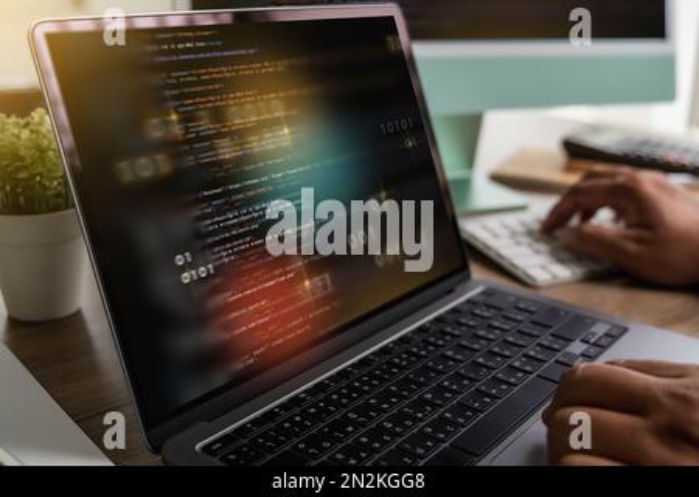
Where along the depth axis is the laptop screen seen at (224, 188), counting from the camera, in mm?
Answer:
That's 680 mm.
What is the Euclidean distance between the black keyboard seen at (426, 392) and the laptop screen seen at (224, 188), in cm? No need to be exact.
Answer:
About 17 cm, straight-line.
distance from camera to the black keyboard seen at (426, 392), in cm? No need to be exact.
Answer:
That's 68 cm.
